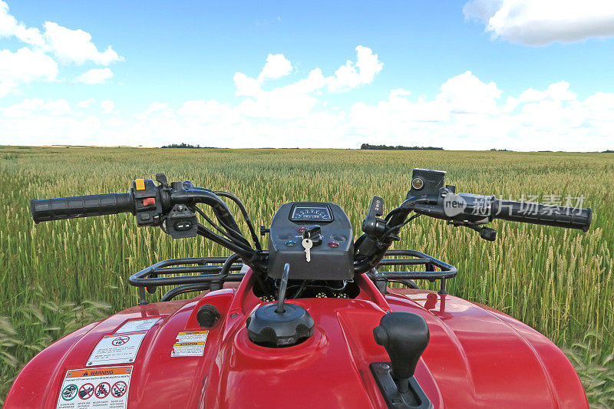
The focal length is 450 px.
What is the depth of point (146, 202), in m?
0.594
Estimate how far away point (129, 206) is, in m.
0.595
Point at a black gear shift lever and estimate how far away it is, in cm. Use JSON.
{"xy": [402, 343], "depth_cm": 41.8}
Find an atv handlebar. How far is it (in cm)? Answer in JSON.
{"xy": [368, 245], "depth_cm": 64.4}
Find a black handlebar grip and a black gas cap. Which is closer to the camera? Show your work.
Black handlebar grip: pixel (80, 206), depth ≈ 59.7 cm
Black gas cap: pixel (280, 321), depth ≈ 44.4 cm
Depths: 44.4 < 59.7
Closer to the camera: black gas cap
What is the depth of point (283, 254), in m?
0.595
